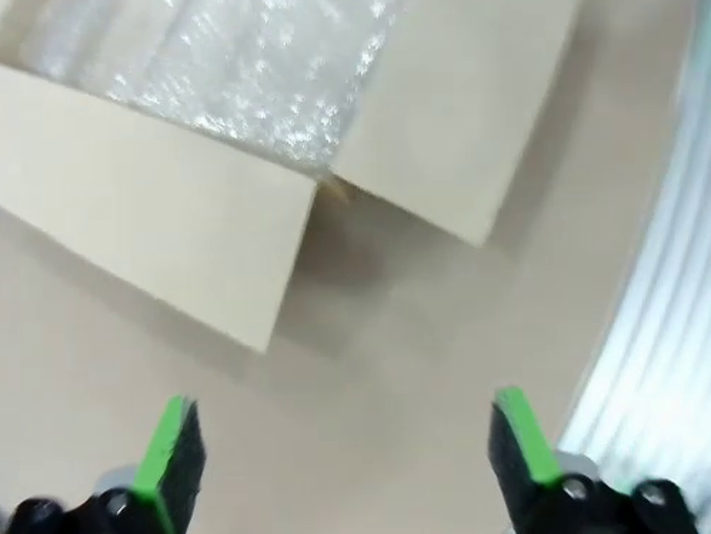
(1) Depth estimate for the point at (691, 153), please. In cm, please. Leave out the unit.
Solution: 48.5
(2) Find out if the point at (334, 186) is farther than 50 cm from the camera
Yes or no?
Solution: no
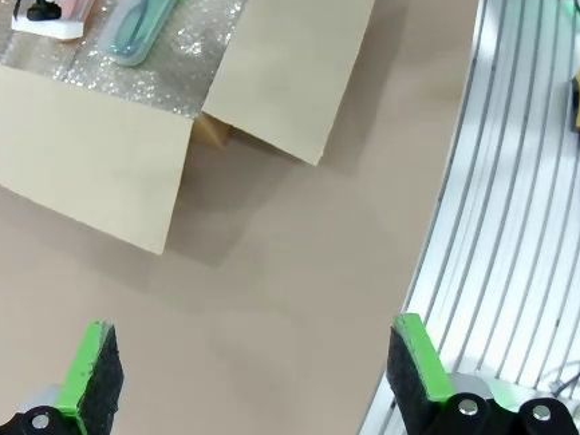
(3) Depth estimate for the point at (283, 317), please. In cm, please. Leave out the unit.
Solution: 47.1
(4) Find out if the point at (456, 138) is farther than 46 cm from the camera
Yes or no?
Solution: yes
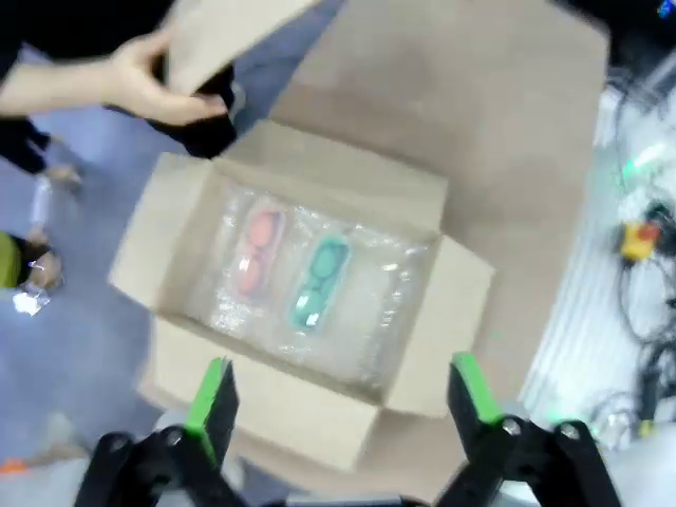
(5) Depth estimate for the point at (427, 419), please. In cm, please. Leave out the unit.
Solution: 55.9
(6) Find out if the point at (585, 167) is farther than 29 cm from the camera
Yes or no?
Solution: yes
